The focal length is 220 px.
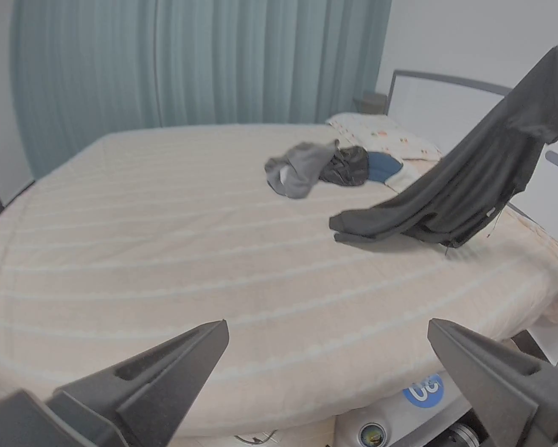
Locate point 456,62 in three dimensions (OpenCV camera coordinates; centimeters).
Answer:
(83.5, -81.2, 69.4)

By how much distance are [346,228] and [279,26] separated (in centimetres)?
157.0

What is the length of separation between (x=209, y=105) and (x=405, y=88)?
4.507 feet

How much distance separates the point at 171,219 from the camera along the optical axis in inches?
20.53

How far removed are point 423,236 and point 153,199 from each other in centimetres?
70.1

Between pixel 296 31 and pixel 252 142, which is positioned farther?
pixel 296 31

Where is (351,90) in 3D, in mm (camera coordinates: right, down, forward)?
(562, -1114, 1582)

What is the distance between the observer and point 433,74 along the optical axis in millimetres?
858

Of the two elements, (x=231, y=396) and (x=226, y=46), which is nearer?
(x=231, y=396)

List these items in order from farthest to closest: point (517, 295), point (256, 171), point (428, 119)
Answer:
point (428, 119)
point (256, 171)
point (517, 295)

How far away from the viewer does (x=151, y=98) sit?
1.41 meters

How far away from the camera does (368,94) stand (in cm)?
156.1

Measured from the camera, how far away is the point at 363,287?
1.187 feet

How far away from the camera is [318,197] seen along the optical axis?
61.1 cm

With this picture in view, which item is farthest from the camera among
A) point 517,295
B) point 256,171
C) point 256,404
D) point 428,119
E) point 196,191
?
point 428,119

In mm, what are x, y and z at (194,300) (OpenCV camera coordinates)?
(-141, 124, 350)

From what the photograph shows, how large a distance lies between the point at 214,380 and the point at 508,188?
528 mm

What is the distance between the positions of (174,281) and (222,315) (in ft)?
0.38

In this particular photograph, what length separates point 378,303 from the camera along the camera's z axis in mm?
332

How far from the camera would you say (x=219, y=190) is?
630 mm

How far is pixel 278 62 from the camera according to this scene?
1.36 m

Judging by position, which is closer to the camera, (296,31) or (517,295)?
(517,295)

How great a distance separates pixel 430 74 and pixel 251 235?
4.225 feet
